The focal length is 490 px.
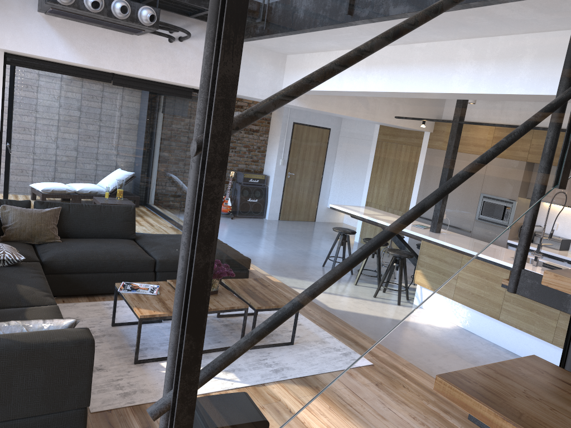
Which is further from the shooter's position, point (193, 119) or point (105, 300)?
point (193, 119)

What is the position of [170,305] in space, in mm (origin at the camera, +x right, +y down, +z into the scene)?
(-817, 593, 3508)

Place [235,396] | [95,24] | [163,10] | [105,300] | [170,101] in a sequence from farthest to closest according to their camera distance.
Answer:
[170,101]
[163,10]
[95,24]
[105,300]
[235,396]

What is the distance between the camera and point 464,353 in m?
4.94

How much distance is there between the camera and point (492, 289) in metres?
5.28

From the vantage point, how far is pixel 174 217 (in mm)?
6853

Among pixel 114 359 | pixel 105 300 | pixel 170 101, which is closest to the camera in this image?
pixel 114 359

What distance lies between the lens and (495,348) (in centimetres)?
519

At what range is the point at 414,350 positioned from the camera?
481 cm

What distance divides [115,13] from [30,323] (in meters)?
3.31

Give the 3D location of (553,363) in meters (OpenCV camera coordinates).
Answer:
(2.60, 1.37, 4.79)

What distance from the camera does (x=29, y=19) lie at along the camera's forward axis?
487 centimetres

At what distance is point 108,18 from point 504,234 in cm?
579

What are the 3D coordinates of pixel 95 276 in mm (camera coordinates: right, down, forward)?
(-1657, 476, 4316)

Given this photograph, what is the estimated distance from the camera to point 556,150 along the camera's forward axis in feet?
3.29

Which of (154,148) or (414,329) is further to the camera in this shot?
(154,148)

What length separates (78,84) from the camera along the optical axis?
244 inches

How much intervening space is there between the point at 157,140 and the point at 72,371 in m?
4.67

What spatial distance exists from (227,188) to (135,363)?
3005mm

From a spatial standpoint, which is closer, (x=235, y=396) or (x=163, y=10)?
(x=235, y=396)

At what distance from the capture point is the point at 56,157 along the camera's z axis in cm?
630

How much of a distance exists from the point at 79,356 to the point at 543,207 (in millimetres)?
6883

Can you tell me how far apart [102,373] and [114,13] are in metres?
3.28
